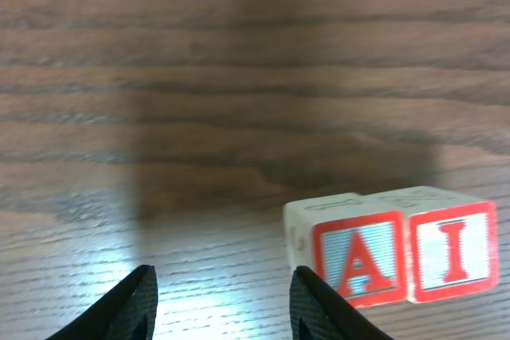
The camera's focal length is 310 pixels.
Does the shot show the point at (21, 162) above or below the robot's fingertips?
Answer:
above
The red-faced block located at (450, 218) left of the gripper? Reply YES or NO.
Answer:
NO
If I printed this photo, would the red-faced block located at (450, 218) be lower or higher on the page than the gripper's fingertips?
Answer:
higher
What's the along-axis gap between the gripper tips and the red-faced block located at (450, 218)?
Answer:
0.009 meters
